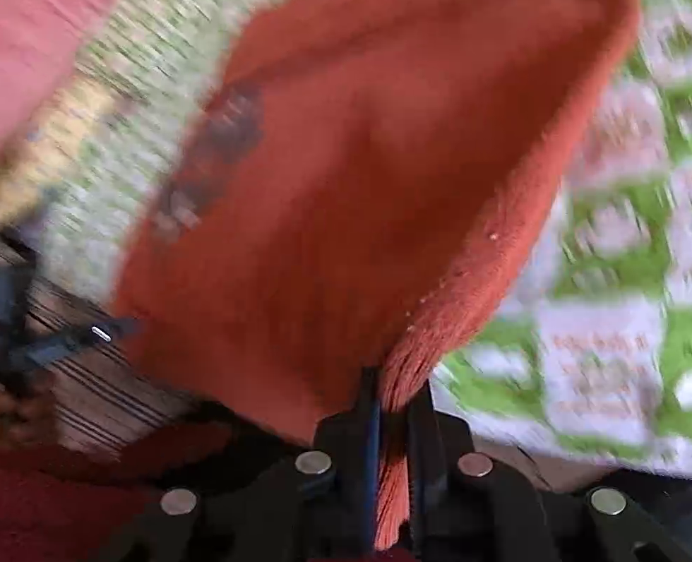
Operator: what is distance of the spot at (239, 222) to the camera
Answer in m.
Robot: Around 0.305 metres.
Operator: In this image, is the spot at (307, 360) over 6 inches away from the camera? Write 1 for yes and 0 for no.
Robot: 1
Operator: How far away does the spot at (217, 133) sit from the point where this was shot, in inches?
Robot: Around 16.0 inches.
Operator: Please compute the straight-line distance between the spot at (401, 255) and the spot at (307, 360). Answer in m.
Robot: Around 0.073 metres.
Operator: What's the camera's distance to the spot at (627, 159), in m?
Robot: Around 0.125 metres.
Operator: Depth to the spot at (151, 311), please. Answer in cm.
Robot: Around 35.5 centimetres.
